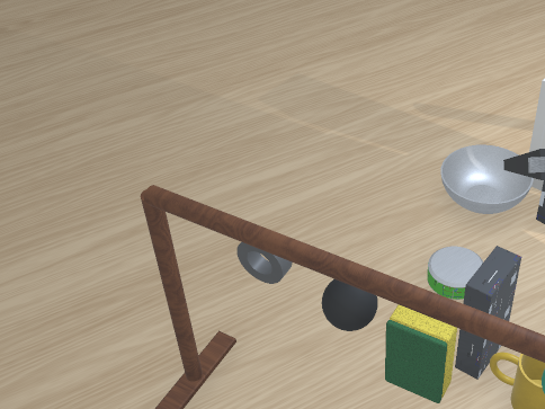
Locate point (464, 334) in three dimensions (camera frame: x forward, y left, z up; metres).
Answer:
(1.028, -0.252, -0.170)

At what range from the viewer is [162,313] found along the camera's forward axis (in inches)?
47.31

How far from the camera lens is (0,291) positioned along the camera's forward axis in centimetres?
126.3

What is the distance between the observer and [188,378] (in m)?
1.089

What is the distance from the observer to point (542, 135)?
1.270 metres

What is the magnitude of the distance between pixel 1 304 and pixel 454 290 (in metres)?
0.689

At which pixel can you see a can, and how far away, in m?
(452, 270), 1.171 m

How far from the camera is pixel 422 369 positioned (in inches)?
29.56

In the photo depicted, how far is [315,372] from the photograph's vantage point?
3.609 ft

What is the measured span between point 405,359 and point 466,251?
47.9 cm

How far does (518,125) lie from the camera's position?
4.837 ft

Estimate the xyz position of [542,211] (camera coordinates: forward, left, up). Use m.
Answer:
(1.265, -0.438, -0.011)

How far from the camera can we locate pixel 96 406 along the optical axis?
1090mm
